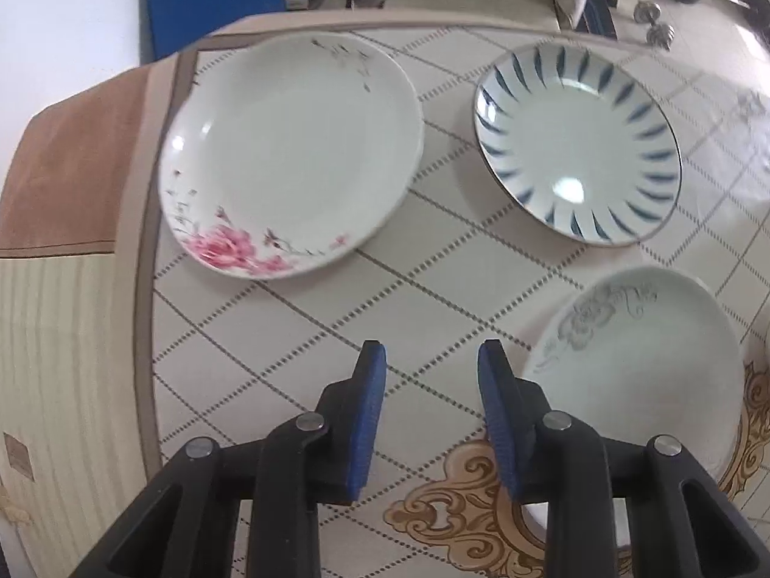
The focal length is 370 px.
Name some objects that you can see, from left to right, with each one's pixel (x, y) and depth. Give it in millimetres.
- white floral plate: [285, 154], 285 mm
- white floral plate: [581, 145], 299 mm
- white floral plate: [643, 353], 235 mm
- silver dumbbell: [660, 35], 1173 mm

